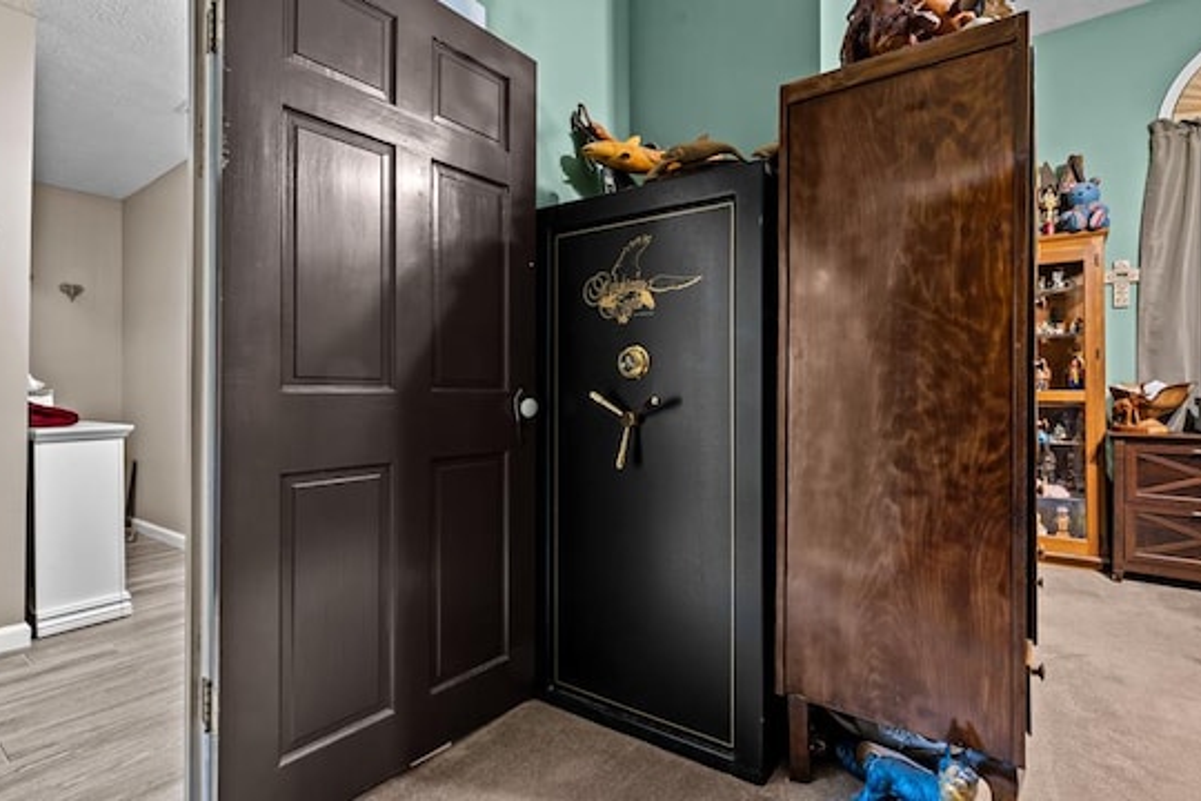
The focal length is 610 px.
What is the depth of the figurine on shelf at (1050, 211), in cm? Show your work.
Edge pixels: (1050, 186), (1045, 235)
True span ≈ 28.7 cm
Span in pixels = √((1050 - 1045)² + (235 - 186)²) = 49 px
Distance = focal length × true span / span in pixels = 610 × 28.7 / 49 = 357.3 cm
